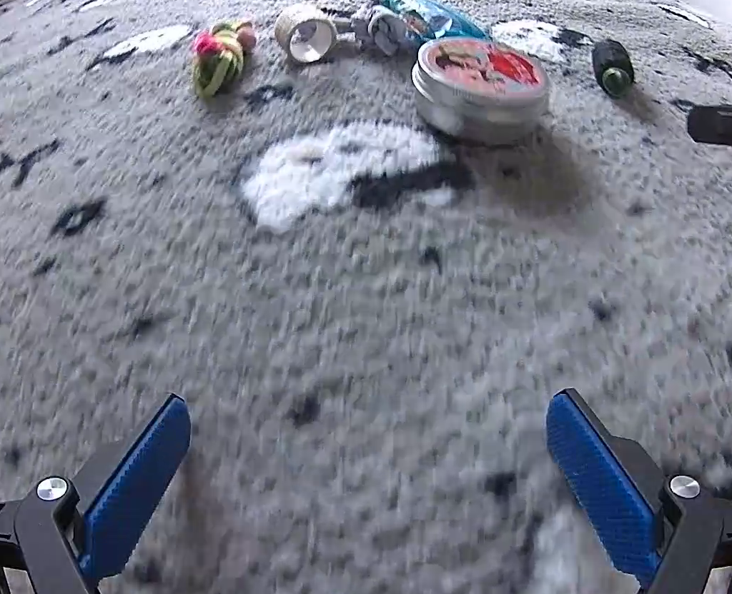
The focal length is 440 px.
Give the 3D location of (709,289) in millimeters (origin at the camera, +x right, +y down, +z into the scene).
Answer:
(138, -1, 138)

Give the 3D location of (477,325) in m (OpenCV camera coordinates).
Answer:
(0.035, 0.009, 0.137)

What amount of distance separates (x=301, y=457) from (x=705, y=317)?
15.1cm

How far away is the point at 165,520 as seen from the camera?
0.101 metres

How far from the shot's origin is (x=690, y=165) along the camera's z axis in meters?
0.184

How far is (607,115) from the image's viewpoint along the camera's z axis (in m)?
0.211

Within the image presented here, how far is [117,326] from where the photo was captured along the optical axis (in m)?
0.135

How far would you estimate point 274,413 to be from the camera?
12.0 cm

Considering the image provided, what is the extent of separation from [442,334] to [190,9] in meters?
0.379

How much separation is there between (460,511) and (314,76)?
0.752 feet

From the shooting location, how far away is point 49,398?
118 millimetres

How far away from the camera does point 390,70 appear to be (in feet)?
0.756

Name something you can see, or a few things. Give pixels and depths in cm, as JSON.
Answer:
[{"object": "blue crinkled wrapper", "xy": [419, 14], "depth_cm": 23.3}, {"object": "round tin", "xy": [482, 88], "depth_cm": 17.4}, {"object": "small tape roll", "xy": [304, 34], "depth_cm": 22.7}]

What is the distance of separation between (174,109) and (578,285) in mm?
224

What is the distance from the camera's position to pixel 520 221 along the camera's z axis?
164 mm

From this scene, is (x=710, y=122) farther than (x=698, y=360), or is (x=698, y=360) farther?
(x=710, y=122)

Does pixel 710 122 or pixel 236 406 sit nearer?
pixel 236 406
